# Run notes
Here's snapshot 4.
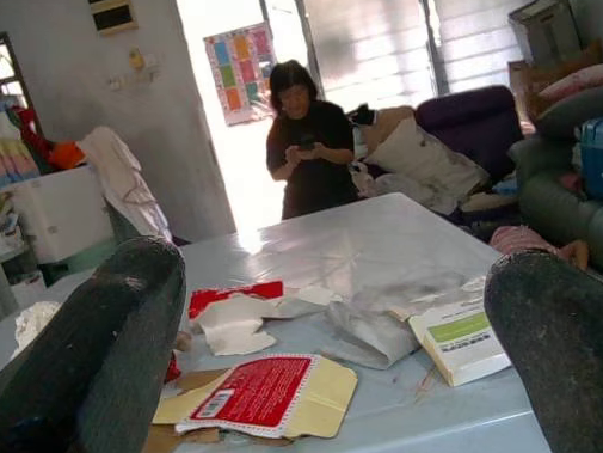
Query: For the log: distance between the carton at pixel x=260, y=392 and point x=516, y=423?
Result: 17.7 cm
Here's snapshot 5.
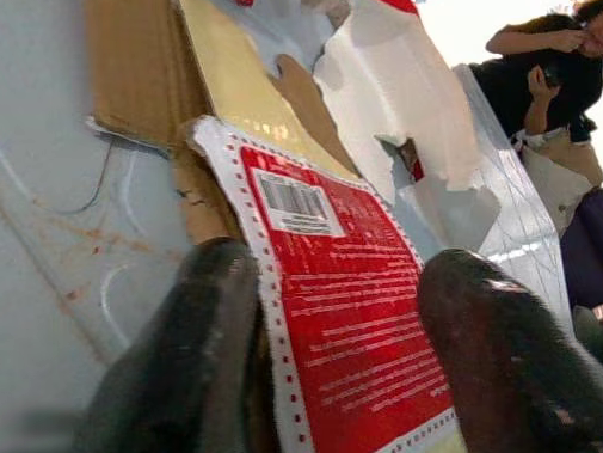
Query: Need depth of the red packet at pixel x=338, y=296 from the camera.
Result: 12.3 cm
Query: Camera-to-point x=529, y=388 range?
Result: 6.4 cm
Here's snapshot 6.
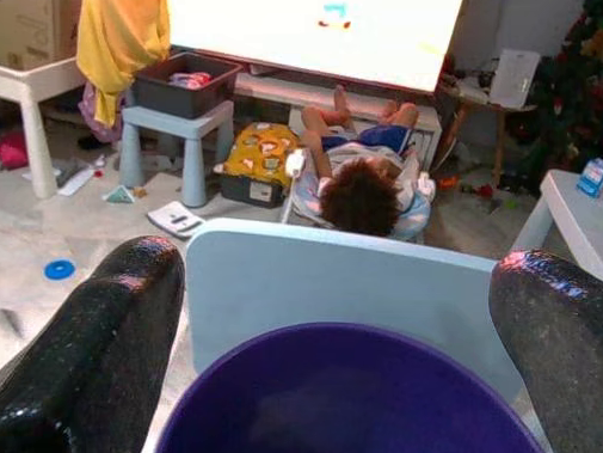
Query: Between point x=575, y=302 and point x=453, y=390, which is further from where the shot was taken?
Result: point x=453, y=390
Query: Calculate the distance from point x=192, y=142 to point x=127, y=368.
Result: 145.8 cm
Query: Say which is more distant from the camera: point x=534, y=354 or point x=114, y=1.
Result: point x=114, y=1
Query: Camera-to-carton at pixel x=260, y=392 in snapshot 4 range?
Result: 36.5 cm
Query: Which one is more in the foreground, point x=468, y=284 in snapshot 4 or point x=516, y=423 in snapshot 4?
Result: point x=516, y=423 in snapshot 4
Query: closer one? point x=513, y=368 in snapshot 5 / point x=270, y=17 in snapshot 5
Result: point x=513, y=368 in snapshot 5
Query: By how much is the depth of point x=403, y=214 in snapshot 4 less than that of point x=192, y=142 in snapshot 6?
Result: 61.6 cm
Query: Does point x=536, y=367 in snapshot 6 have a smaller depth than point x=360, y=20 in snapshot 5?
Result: yes
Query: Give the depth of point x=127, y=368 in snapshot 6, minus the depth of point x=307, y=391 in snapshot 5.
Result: -2.9 cm
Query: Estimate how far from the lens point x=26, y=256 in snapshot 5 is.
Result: 8.5 cm
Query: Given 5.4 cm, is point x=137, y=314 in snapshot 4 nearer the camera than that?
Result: no
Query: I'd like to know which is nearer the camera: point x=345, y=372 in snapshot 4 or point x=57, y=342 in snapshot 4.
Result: point x=57, y=342 in snapshot 4
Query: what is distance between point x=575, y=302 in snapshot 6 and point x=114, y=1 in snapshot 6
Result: 153.5 cm
